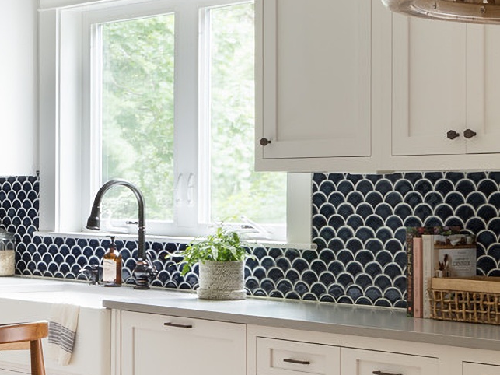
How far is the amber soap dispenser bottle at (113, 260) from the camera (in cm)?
463.7
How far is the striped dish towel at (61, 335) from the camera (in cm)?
402.7
